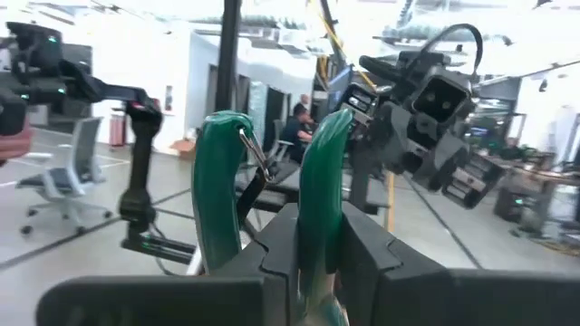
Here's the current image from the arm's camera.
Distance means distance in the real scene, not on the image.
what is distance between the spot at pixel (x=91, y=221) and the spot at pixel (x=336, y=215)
The estimated distance from the spot at pixel (x=336, y=215) to the spot at pixel (x=91, y=221) is 3.27 metres.
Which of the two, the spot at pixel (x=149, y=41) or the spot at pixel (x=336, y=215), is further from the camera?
Seen from the camera, of the spot at pixel (x=149, y=41) and the spot at pixel (x=336, y=215) the further one is the spot at pixel (x=149, y=41).
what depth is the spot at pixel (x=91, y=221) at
From the lens, the spot at pixel (x=91, y=221) is about 2.73 metres away.
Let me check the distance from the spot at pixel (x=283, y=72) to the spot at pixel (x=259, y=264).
As the crow flies, the spot at pixel (x=283, y=72) to the spot at pixel (x=259, y=264) is 6.05 metres.
